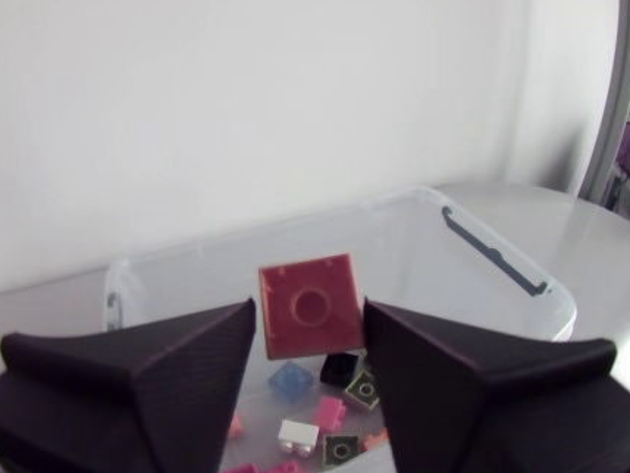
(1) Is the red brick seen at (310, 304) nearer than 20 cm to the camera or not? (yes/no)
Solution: Yes.
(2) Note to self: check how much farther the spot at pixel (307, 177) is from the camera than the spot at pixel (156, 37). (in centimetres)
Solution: Estimated 22.0 cm.
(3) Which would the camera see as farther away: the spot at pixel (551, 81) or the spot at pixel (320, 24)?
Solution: I think the spot at pixel (551, 81).
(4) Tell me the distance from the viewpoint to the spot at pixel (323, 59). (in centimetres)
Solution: Around 44.2 cm.
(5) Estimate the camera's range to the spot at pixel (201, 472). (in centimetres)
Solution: Maybe 6.2 cm.
